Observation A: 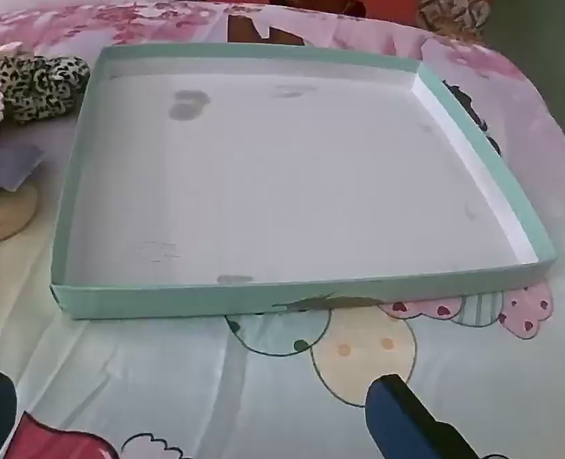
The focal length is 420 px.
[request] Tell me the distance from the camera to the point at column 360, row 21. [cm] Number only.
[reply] 49
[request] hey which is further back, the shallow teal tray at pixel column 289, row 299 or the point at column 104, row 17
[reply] point at column 104, row 17
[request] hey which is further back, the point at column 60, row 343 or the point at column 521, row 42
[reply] point at column 521, row 42
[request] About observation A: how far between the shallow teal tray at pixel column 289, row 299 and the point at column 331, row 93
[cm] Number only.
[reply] 21
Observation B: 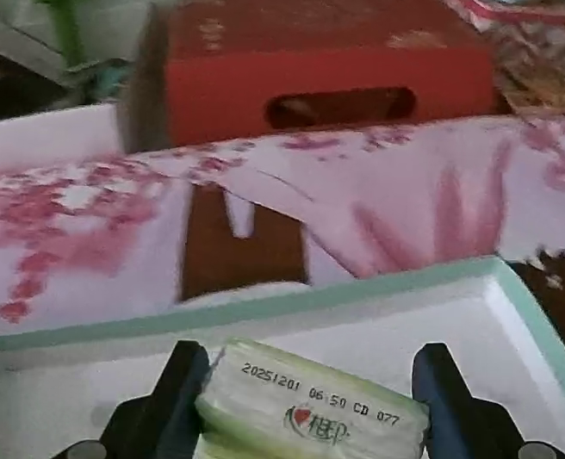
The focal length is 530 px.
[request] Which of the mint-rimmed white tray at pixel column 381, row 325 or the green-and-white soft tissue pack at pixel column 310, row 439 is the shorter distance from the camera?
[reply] green-and-white soft tissue pack
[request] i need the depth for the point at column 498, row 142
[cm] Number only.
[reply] 41
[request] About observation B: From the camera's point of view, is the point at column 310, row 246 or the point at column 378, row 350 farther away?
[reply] point at column 310, row 246
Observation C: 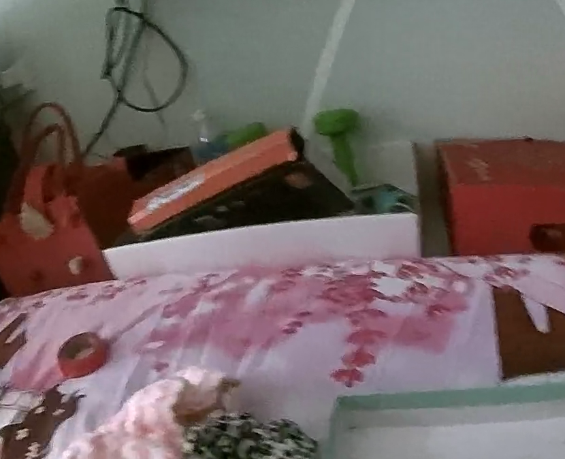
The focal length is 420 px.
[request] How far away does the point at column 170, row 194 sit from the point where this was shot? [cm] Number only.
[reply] 48
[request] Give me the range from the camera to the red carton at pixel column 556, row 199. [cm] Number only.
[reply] 41
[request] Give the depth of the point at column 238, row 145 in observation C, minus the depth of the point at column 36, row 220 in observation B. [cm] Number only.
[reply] 32
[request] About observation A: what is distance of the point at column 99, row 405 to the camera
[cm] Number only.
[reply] 16
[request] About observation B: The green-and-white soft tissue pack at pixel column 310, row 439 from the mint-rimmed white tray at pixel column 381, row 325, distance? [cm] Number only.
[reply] 19
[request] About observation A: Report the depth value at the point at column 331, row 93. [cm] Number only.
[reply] 35
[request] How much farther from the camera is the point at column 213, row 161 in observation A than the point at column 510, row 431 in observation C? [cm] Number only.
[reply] 7
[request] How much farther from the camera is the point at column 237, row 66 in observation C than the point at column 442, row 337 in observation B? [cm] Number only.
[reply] 43
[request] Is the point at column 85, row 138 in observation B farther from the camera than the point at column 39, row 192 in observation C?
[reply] No
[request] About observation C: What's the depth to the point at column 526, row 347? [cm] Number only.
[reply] 26
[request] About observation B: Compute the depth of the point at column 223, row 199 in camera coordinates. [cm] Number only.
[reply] 38
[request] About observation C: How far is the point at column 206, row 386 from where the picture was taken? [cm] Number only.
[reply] 25
